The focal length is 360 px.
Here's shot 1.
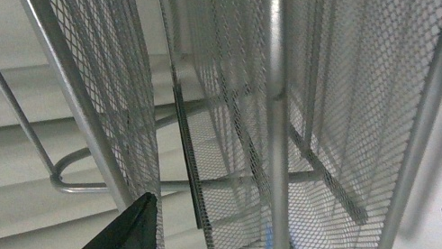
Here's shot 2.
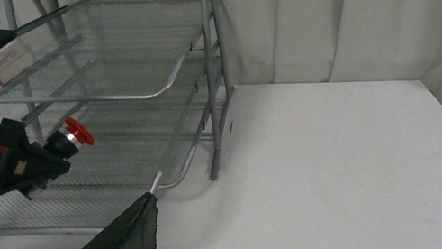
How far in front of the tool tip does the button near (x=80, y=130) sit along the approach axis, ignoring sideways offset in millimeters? 231mm
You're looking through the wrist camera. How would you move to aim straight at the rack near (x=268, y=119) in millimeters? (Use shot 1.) left: 5mm; up: 16mm
